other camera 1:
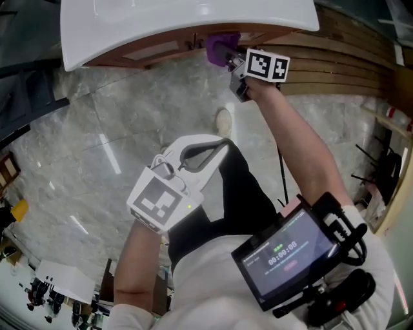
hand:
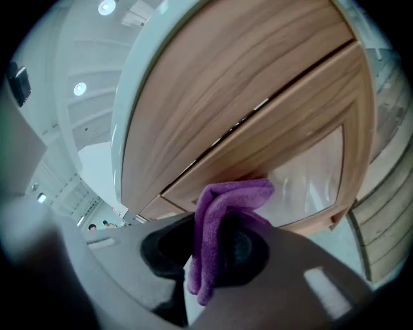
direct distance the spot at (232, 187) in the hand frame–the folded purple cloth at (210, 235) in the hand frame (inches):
2
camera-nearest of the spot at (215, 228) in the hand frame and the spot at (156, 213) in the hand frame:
spot at (215, 228) in the hand frame
